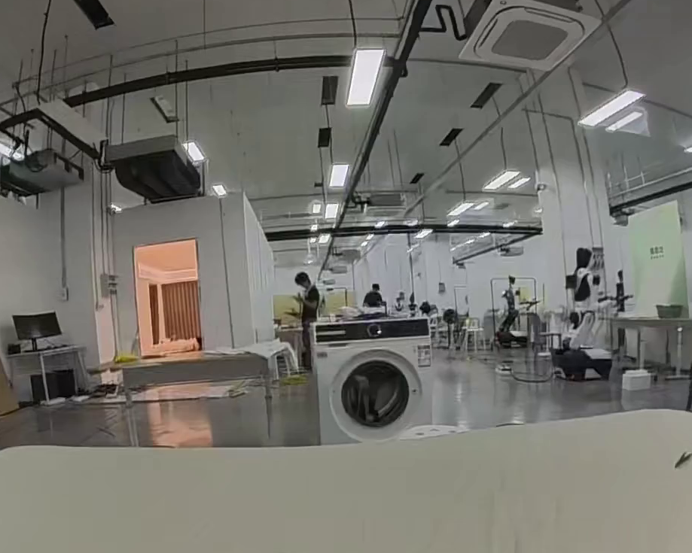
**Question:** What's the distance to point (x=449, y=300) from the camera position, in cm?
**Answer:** approx. 820.3 cm

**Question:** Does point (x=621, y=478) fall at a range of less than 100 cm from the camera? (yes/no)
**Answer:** yes

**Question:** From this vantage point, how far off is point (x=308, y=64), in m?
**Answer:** approx. 4.587 m

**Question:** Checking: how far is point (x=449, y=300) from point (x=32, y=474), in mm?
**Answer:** approx. 7984 mm

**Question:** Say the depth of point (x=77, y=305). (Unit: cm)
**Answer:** approx. 584.5 cm

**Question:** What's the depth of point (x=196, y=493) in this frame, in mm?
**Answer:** approx. 649 mm

